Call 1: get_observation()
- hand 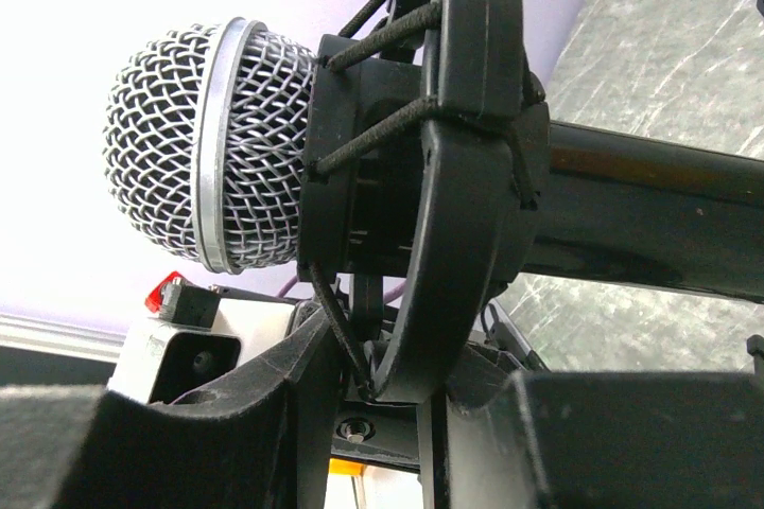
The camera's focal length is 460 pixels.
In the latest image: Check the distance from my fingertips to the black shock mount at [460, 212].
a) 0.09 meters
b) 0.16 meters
a
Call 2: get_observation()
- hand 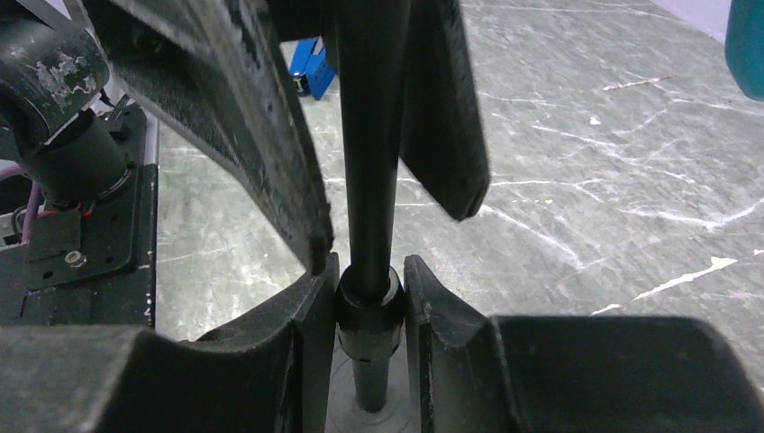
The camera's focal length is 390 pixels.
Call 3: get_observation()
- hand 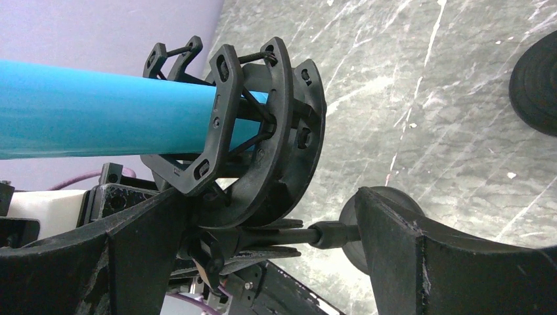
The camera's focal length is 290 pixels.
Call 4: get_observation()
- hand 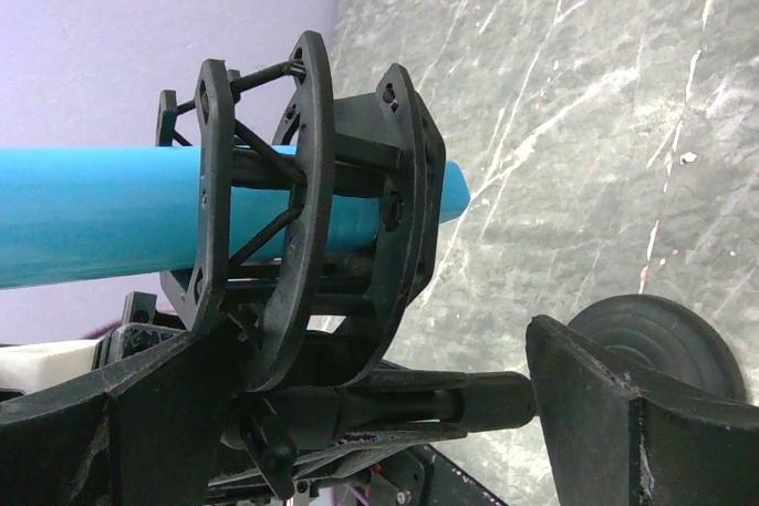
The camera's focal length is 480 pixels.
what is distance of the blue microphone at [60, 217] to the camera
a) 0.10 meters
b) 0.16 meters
a
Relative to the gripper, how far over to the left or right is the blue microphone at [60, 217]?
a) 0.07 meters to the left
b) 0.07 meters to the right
a
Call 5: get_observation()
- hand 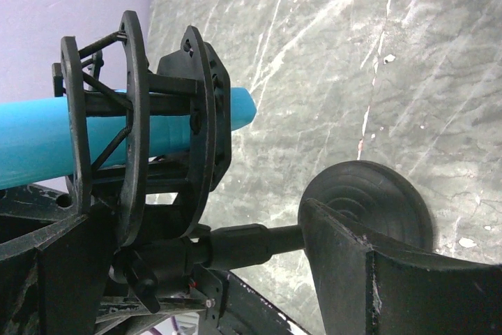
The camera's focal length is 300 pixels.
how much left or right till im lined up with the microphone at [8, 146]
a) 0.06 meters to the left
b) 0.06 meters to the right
a
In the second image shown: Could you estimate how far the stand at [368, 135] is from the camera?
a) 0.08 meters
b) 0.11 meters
a
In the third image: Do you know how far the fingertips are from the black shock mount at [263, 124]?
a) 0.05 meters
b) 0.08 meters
a
